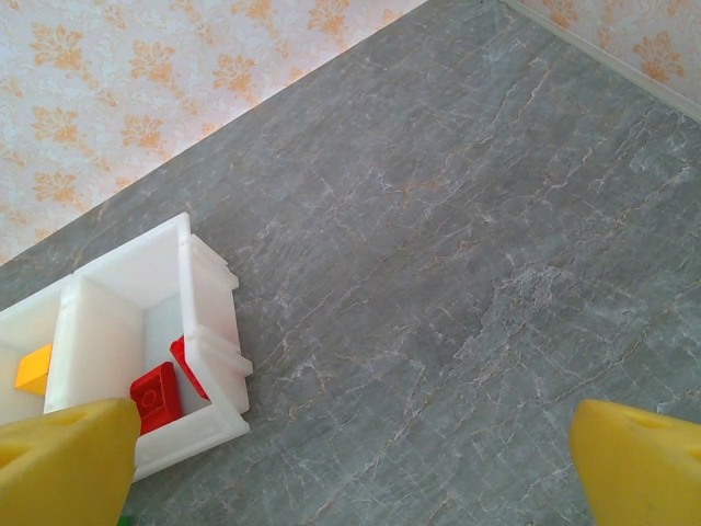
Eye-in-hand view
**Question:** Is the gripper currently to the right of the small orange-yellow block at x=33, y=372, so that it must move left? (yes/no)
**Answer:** yes

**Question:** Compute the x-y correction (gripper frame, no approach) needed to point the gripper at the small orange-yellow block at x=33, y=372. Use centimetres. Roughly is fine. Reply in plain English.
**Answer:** To line the gripper up with the small orange-yellow block at x=33, y=372 in its own frame, it should move 30 cm left and 20 cm down.

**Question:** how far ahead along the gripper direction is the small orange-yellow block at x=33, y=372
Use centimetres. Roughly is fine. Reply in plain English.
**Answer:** The forward distance from the fingertips along the gripper's axis to the small orange-yellow block at x=33, y=372 is 24 cm.

